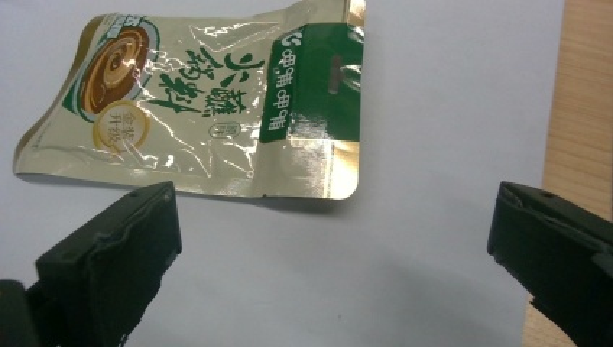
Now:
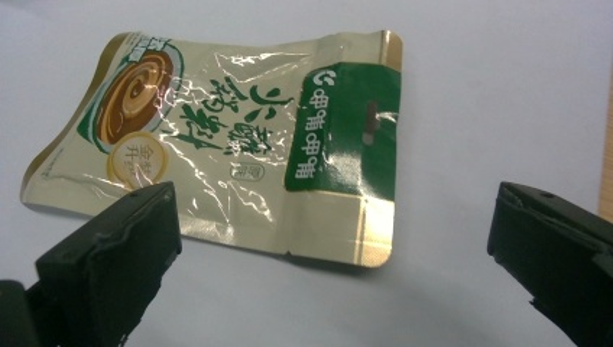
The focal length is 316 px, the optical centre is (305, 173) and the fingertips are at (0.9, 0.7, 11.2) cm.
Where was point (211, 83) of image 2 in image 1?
[187, 53]
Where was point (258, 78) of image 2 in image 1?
[231, 47]
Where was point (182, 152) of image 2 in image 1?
[163, 116]
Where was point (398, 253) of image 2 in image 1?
[366, 190]
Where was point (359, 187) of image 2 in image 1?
[326, 132]
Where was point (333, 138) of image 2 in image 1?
[301, 91]
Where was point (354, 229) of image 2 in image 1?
[323, 168]
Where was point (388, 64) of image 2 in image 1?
[351, 21]
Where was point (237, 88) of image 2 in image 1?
[212, 57]
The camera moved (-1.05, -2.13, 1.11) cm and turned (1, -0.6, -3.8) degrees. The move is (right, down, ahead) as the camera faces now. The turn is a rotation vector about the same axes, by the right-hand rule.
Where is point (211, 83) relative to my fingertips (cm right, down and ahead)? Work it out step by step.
Match in image 1: (187, 53)
Lens distortion: small
Corrected for the turn = (187, 53) rotated by (-1, 0.6, 3.8) degrees = (199, 52)
Parallax in y = 52 - 83 = -31 px
Pixels from centre = 52 - 173 = -121 px
Depth = (focal length · move down - pixels from centre · move ahead) / parallax = (316 · (-2.13) - (-121) · 1.11) / (-31) = (-673.08 - (-134.31)) / (-31) = -538.77 / (-31) = 17.4 cm
Right of the camera = (x - centre x) · depth / focal length = (211 - 305) · 17.4 / 316 = -5.2 cm
Down from the camera = (y - centre y) · depth / focal length = (83 - 173) · 17.4 / 316 = -5.0 cm
Offset = (right, down, depth) - fingertips = (-5.2, -5.0, 17.4) - (0.9, 0.7, 11.2) = (-6.1, -5.7, 6.2) cm
Would closing now pinch that exact spot? no
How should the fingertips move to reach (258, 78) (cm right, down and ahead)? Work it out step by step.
Match in image 1: (231, 47)
Lens distortion: small
Corrected for the turn = (231, 47) rotated by (-1, 0.6, 3.8) degrees = (243, 49)
Parallax in y = 49 - 78 = -29 px
Pixels from centre = 49 - 173 = -124 px
Depth = (focal length · move down - pixels from centre · move ahead) / parallax = (316 · (-2.13) - (-124) · 1.11) / (-29) = (-673.08 - (-137.64)) / (-29) = -535.44 / (-29) = 18.5 cm
Right of the camera = (x - centre x) · depth / focal length = (258 - 305) · 18.5 / 316 = -2.8 cm
Down from the camera = (y - centre y) · depth / focal length = (78 - 173) · 18.5 / 316 = -5.6 cm
Offset = (right, down, depth) - fingertips = (-2.8, -5.6, 18.5) - (0.9, 0.7, 11.2) = (-3.7, -6.3, 7.3) cm
Would closing now pinch that exact spot? no
